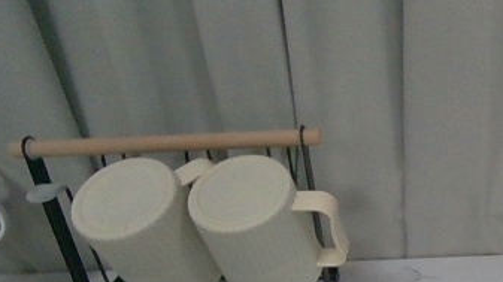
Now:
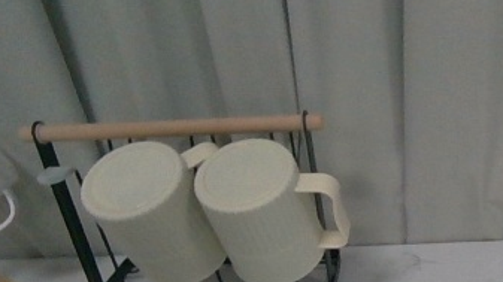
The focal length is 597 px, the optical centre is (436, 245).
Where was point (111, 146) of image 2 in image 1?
[104, 162]
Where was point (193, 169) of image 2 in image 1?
[187, 186]
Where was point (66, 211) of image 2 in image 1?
[57, 228]
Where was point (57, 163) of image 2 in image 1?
[48, 180]
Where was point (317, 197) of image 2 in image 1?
[314, 215]
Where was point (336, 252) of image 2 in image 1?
[335, 270]
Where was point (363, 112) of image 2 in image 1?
[362, 126]
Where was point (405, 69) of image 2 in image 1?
[405, 82]
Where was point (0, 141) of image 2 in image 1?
out of view
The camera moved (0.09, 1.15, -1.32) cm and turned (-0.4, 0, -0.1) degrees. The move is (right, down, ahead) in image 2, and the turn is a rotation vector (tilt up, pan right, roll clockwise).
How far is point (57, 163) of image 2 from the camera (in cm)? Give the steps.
Same point in image 1: (48, 180)
Lens distortion: too large to triangulate
Depth ≈ 49.8 cm
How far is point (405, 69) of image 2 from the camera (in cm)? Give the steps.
Same point in image 1: (405, 82)
Lens distortion: small
Corrected for the turn = (405, 82) rotated by (0.4, 0, 0.1) degrees = (405, 77)
Shift in y = 77 - 69 = 8 px, too small to triangulate
Depth ≈ 51.8 cm
